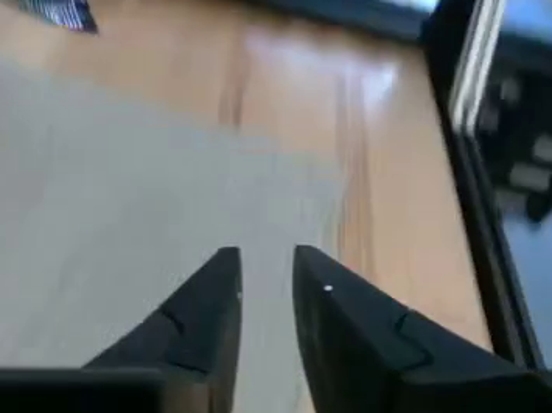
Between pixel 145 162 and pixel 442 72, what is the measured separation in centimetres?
31.3

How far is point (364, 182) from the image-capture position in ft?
1.231

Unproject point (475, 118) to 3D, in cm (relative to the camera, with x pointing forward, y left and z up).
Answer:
(44.9, -16.9, 7.6)

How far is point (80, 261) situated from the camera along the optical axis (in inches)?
10.68

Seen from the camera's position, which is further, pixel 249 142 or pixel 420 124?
pixel 420 124

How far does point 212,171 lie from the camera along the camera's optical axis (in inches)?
13.47

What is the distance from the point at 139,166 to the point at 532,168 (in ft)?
1.505

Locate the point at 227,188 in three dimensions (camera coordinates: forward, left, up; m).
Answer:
(0.336, 0.033, 0.012)

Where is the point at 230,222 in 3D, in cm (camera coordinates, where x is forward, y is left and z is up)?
(31.8, 2.9, -1.0)

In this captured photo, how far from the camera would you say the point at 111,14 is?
0.433 meters

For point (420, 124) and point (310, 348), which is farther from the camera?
point (420, 124)

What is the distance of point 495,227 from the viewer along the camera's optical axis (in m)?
0.374

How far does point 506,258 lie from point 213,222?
198 millimetres

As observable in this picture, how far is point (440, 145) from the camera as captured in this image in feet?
1.410

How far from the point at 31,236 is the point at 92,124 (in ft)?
0.334

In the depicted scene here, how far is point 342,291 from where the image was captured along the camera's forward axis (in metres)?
0.086

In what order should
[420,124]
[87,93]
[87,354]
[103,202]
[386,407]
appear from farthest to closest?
[420,124], [87,93], [103,202], [87,354], [386,407]

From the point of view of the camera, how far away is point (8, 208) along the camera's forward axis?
27.9cm

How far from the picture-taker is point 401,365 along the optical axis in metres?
0.064

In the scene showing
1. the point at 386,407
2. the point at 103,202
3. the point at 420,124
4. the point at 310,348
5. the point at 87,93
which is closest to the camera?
the point at 386,407

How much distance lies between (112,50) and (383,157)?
0.236 meters

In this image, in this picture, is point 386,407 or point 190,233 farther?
point 190,233

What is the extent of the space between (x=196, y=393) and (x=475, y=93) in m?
0.459
